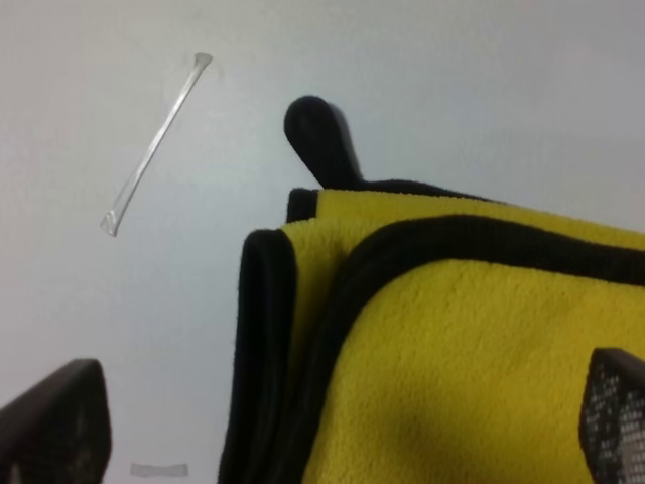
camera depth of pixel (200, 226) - 240 mm
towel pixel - (454, 342)
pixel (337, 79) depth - 224 mm
